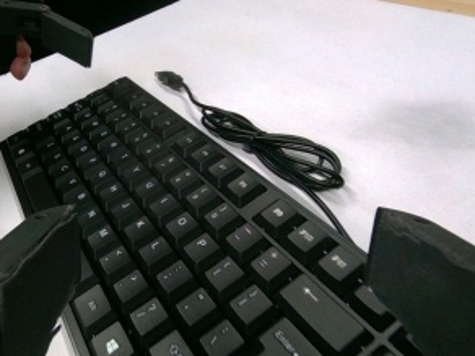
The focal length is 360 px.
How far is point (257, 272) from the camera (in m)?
0.157
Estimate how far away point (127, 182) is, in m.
0.222
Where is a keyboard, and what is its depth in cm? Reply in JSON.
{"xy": [223, 303], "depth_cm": 15.5}
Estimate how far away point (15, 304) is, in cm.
6.1
